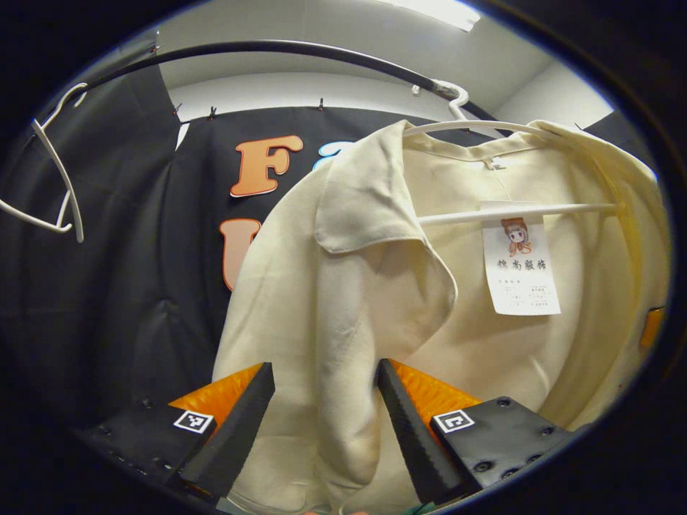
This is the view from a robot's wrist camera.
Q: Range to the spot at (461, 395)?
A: 7.6 centimetres
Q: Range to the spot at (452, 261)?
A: 15.1 centimetres
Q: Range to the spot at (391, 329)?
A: 12.5 centimetres
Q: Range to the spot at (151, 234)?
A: 59.2 centimetres
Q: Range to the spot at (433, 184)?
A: 15.8 centimetres
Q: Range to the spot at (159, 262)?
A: 61.4 centimetres
